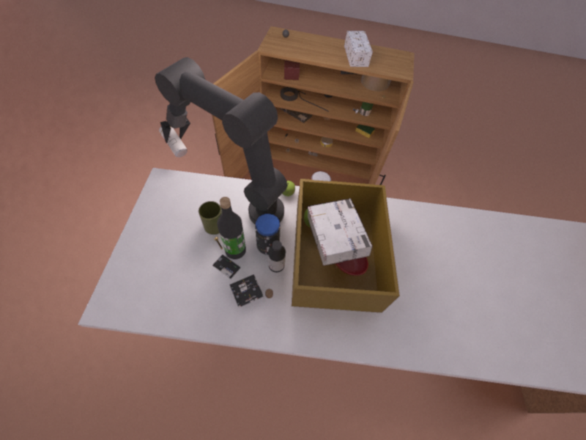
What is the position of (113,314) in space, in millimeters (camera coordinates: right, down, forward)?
(-561, 295, 970)

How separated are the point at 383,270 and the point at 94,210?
1861 mm

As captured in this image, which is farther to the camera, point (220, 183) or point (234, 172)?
point (234, 172)

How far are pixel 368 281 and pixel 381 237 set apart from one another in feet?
0.529

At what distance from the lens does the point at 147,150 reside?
2.282 meters

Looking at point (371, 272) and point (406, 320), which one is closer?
point (406, 320)

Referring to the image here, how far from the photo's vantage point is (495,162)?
242.6cm

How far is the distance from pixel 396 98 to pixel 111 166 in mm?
1938

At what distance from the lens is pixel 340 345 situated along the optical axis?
95.9cm

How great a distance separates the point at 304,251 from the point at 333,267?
119mm

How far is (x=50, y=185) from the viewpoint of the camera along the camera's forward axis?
6.792 feet

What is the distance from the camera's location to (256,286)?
1016 mm

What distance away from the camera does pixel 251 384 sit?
151.3 cm

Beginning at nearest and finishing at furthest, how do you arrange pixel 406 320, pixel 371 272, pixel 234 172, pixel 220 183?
1. pixel 406 320
2. pixel 371 272
3. pixel 220 183
4. pixel 234 172

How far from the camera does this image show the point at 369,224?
1201 mm

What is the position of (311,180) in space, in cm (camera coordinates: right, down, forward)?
(6.5, -13.7, 108.4)

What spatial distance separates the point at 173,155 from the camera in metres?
2.271

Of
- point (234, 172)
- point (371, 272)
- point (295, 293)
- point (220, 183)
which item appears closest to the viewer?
point (295, 293)

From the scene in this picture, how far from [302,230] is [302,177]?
1122mm

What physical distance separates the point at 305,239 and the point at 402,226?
1.266 ft

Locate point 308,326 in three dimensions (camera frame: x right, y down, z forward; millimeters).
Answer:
(50, 339, 984)

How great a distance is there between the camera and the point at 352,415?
146.9 centimetres

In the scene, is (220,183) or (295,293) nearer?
(295,293)
